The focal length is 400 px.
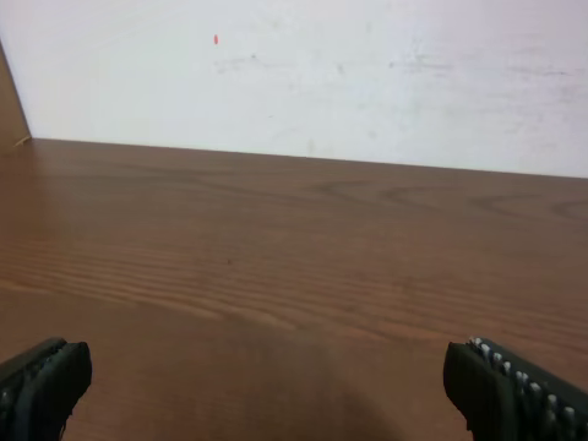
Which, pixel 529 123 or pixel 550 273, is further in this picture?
pixel 529 123

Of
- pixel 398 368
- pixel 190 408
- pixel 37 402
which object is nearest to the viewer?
pixel 37 402

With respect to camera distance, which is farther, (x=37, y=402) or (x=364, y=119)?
(x=364, y=119)

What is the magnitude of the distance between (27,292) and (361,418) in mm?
307

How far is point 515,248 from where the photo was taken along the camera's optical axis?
434 millimetres

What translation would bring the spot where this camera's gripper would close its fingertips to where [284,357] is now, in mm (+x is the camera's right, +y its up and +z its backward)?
(-1, -70, -207)

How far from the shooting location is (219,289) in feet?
1.19

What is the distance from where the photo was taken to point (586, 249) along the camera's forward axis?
0.44 meters

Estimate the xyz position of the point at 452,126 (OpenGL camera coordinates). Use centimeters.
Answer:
(22.2, 13.2, -57.3)

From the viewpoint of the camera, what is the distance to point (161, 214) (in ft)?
1.54

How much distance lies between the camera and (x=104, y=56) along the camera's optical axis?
586 mm

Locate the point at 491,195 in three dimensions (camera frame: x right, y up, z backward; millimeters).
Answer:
(258, 33, -536)

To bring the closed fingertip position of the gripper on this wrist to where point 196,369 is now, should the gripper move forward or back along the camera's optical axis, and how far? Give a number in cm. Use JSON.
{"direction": "forward", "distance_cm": 19.3}

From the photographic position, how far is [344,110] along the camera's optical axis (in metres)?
0.58

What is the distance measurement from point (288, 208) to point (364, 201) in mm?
98

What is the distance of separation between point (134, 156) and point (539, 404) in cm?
63.2

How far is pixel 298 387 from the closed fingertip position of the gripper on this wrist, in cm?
20.3

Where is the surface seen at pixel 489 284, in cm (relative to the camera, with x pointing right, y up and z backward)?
(18.2, -6.0, -38.2)

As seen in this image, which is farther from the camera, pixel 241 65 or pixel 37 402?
pixel 241 65

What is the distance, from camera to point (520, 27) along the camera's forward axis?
50.4 centimetres

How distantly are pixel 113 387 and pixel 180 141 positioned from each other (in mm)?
447

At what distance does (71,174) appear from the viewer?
552mm

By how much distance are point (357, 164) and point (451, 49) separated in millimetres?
193

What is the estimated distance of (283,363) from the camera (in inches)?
11.67

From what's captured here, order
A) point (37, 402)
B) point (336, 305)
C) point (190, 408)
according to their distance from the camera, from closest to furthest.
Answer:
point (37, 402)
point (190, 408)
point (336, 305)

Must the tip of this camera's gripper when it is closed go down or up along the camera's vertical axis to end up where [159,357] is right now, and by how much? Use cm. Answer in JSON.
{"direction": "down", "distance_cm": 7.0}

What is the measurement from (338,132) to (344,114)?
29 mm
